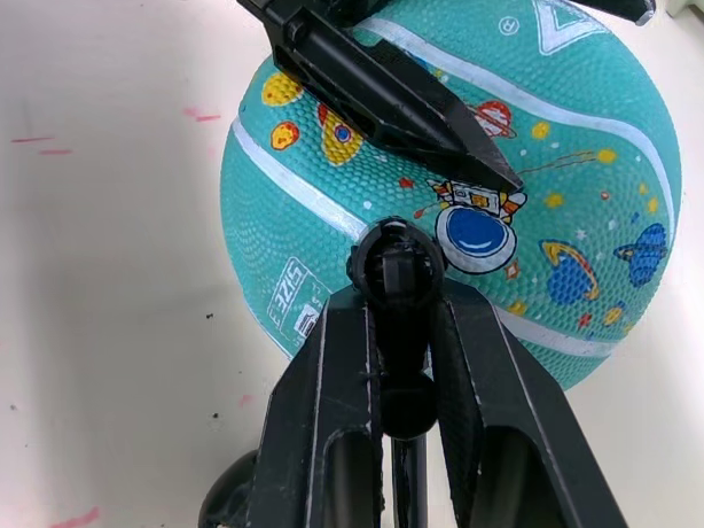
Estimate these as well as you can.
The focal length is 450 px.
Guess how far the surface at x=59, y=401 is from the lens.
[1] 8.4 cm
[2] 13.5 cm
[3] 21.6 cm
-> 3
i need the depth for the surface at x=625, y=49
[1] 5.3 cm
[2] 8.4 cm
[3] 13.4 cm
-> 3
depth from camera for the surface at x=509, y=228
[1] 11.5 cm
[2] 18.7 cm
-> 1
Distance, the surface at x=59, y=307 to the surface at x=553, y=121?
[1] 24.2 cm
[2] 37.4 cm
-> 1
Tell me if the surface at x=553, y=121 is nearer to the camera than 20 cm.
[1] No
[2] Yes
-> 2
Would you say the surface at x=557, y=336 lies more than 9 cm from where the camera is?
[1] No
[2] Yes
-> 2
